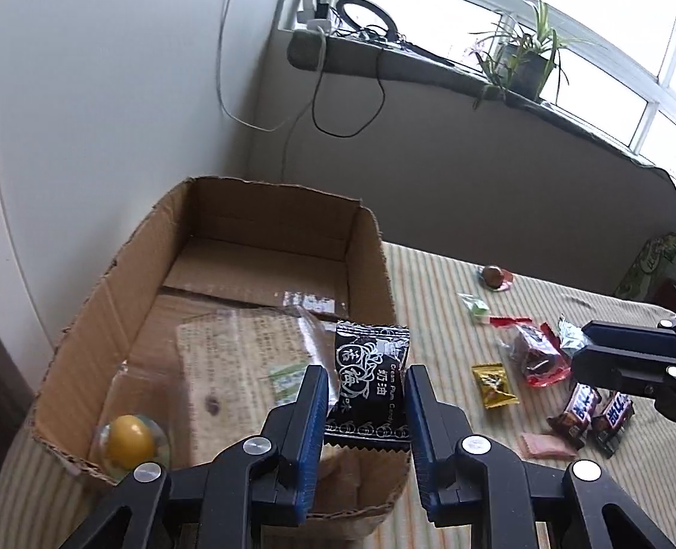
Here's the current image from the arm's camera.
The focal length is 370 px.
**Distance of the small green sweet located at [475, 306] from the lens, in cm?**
approximately 33.0 cm

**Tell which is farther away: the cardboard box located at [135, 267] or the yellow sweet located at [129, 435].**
the cardboard box

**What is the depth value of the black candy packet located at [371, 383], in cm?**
approximately 11.9 cm

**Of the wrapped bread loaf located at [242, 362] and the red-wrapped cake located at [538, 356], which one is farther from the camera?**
the red-wrapped cake

